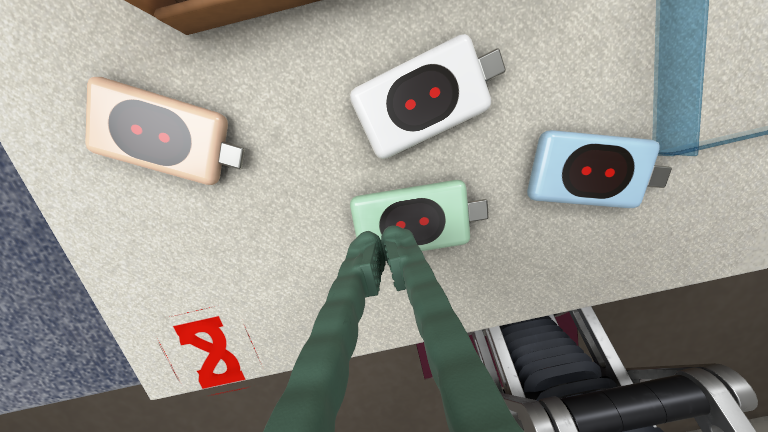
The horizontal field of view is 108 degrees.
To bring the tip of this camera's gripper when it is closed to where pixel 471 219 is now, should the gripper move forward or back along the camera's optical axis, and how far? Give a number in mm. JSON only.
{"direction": "forward", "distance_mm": 51}

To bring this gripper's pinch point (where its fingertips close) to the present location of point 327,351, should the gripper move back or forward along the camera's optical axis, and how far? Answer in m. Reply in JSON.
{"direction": "back", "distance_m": 0.087}

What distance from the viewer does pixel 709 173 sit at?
0.230 metres

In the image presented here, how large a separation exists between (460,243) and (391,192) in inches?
2.73

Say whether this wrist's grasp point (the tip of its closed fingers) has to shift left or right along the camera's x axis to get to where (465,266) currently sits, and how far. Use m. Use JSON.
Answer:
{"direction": "right", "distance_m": 0.071}

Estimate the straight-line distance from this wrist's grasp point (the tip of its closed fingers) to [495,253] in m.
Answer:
0.120

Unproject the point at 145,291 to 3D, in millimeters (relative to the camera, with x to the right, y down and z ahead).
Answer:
(-206, 65, 243)

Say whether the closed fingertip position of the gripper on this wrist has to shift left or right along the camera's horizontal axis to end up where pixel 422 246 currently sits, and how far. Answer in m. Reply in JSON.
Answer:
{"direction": "right", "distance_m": 0.031}

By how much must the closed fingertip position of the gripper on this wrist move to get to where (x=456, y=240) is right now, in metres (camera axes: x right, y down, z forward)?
(0.058, -0.001, 0.052)

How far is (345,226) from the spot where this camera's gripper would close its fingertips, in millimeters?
69

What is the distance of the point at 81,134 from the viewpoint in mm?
208

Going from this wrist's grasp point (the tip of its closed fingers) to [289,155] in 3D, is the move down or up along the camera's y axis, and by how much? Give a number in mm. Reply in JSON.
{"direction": "up", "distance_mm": 67}

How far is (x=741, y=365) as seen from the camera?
1.234 metres

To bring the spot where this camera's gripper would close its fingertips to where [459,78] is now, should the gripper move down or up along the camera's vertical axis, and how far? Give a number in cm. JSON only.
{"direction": "up", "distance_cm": 11.4}

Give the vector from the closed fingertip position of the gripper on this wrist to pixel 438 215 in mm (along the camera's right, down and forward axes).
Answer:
(43, -21, 46)

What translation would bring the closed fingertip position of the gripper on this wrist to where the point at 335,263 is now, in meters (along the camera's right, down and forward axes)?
(-0.041, 0.021, 0.069)

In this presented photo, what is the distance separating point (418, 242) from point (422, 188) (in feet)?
0.141

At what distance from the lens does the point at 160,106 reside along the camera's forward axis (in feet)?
0.629

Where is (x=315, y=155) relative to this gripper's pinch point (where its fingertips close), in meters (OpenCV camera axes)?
(-0.052, -0.067, 0.045)

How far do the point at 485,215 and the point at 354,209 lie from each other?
0.339ft
